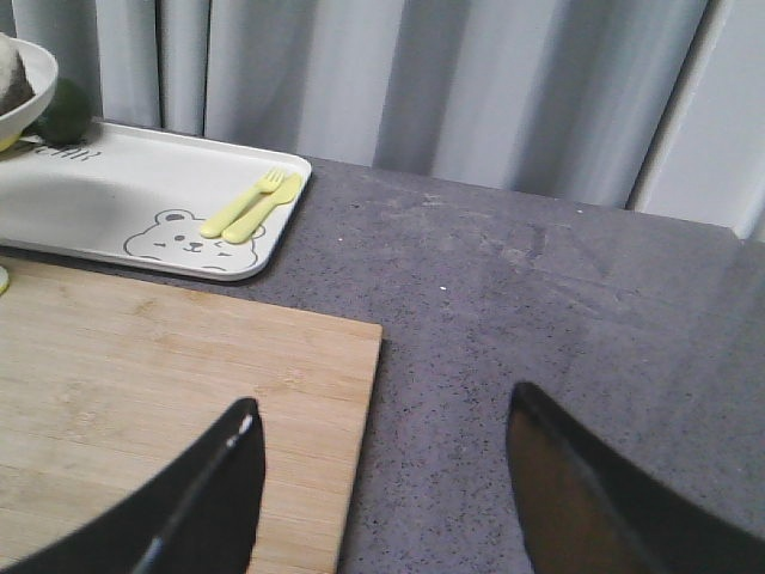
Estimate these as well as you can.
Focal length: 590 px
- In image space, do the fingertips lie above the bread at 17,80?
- No.
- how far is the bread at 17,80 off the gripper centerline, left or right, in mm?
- For the bread at 17,80: 254 millimeters left.
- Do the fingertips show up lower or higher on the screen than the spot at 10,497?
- The fingertips are higher in the image.
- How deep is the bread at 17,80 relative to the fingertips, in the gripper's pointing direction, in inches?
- Looks like 12.9 inches.
